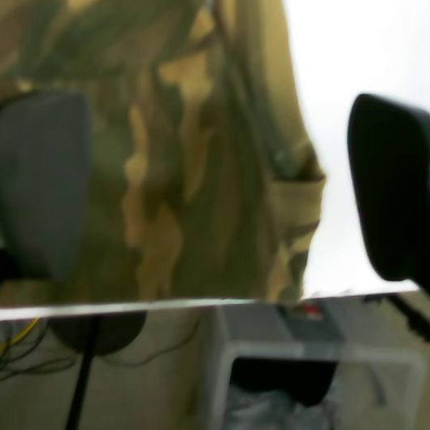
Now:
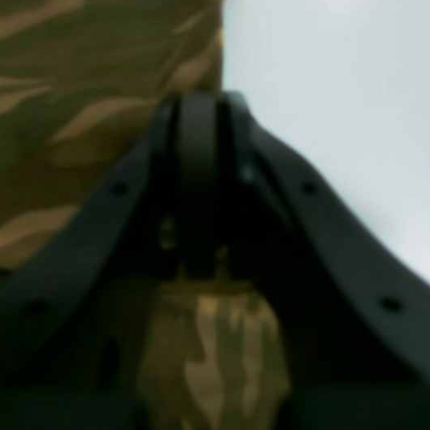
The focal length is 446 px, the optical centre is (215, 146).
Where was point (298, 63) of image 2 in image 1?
out of view
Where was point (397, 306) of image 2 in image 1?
on the gripper
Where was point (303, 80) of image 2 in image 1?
out of view
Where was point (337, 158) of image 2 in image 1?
out of view
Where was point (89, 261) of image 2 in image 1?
on the gripper
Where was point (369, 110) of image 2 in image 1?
out of view
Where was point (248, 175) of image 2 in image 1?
on the gripper
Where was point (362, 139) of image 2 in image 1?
out of view
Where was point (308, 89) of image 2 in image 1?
out of view
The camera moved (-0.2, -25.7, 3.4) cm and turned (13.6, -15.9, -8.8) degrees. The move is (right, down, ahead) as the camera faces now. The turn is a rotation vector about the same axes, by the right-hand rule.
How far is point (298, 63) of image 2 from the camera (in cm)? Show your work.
Match in image 1: out of view, so can't triangulate
Depth: about 17.7 cm
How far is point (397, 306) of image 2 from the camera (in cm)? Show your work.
Match in image 1: it moves with the camera, so can't triangulate
Depth: about 5.8 cm
